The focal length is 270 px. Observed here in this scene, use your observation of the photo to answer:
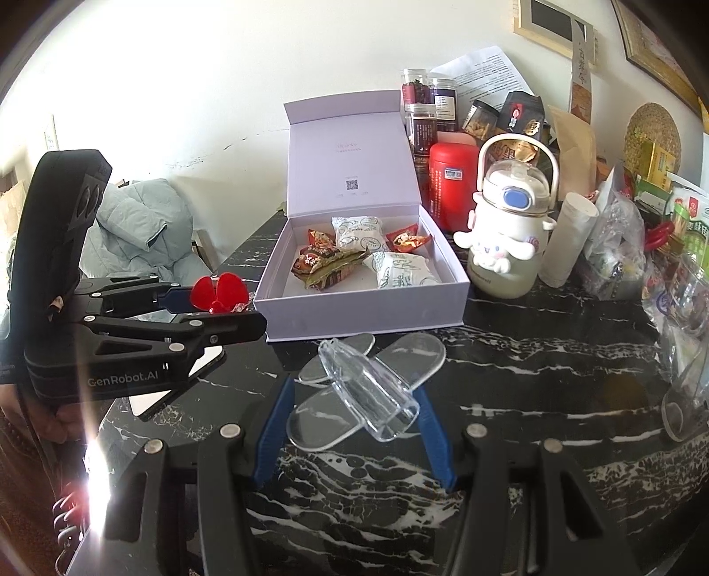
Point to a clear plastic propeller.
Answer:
(368, 390)

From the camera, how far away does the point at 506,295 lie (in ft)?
0.980

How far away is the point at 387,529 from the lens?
0.147m

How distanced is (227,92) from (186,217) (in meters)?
0.453

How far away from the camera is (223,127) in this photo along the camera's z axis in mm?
613

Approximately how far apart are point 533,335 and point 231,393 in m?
0.340

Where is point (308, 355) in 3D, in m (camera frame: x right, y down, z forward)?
(-0.046, 0.052, 0.284)

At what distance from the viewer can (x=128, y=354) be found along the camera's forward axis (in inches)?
3.10

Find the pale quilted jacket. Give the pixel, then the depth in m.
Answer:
[137, 231], 0.602 m

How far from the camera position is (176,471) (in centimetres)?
5.8

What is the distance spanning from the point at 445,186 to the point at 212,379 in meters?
0.441

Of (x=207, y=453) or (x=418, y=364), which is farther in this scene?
(x=418, y=364)

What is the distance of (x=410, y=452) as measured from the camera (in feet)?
0.636

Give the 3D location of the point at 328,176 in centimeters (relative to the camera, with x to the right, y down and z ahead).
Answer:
(-4.0, -22.5, 43.3)

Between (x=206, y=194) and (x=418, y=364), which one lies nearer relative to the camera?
(x=418, y=364)

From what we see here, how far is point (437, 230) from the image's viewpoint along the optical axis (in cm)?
34.9

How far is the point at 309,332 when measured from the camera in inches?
11.59

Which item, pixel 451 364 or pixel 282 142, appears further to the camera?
pixel 282 142

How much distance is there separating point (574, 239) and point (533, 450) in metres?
0.323
